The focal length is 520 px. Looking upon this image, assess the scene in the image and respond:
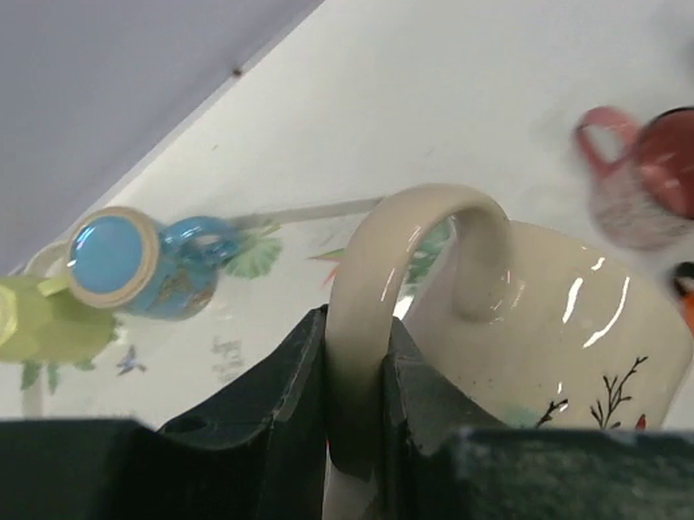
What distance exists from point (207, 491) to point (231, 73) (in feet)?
1.87

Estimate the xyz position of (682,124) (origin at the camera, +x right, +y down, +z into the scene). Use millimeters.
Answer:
(252, -102, 376)

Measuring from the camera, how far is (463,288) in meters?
0.15

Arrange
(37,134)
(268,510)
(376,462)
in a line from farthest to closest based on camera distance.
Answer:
(37,134)
(376,462)
(268,510)

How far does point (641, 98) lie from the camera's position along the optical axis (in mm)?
487

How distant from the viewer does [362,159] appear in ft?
1.73

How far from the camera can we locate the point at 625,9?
0.50 metres

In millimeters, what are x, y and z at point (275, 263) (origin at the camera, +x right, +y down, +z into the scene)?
(-70, 3, 518)

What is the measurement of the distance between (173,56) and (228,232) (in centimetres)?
18.0

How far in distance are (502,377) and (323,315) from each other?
0.06 meters

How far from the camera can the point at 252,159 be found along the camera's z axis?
0.55 m

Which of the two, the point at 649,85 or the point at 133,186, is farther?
the point at 133,186

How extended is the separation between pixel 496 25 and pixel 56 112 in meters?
0.42

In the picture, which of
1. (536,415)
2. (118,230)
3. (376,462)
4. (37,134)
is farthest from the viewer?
(37,134)

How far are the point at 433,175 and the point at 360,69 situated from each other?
13.8 centimetres

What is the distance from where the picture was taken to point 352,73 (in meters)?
0.54

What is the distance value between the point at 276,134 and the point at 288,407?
491 mm

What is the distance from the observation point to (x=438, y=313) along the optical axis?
0.16 metres

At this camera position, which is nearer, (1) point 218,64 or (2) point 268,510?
(2) point 268,510

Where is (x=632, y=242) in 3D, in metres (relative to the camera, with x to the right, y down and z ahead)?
(0.251, -0.016, 0.445)

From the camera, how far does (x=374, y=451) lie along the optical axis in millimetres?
118

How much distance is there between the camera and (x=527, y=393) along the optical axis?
0.15 m

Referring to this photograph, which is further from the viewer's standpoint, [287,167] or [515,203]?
[287,167]
